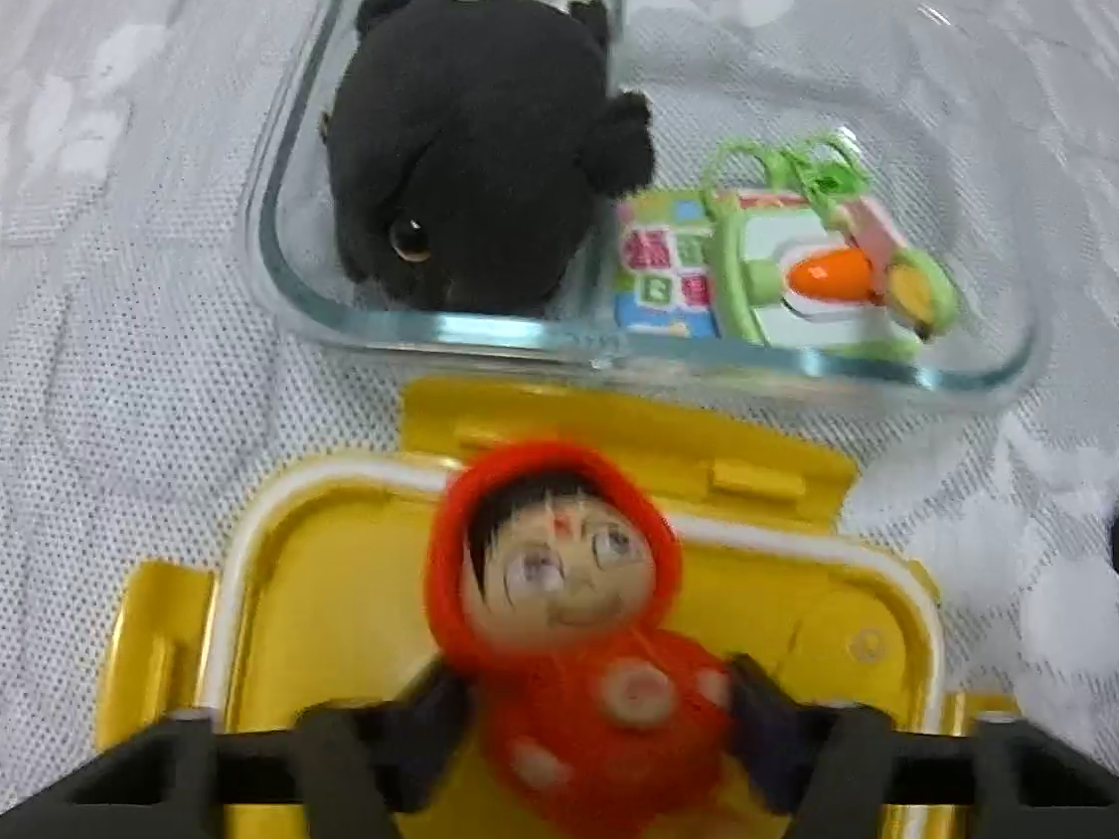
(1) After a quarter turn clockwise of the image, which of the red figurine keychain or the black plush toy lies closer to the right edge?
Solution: the black plush toy
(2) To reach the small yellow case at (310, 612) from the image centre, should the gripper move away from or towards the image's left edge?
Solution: towards
